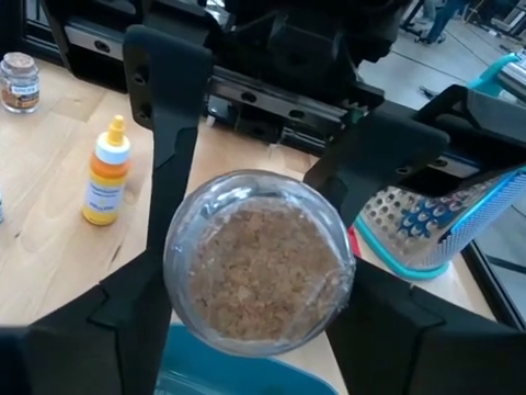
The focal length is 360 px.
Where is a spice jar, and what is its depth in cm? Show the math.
Position in the image: (19, 66)
Endpoints: (19, 53), (19, 112)
Apparent size = 112 - 53 = 59 px
Physical size ~ 6.6 cm
Distance = focal length * physical size / apparent size = 360 * 6.6 / 59 = 40.3 cm
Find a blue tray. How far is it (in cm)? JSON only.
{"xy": [201, 372], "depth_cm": 27.2}
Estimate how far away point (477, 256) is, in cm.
51.4
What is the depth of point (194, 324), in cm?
8.2
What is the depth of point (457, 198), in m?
0.396
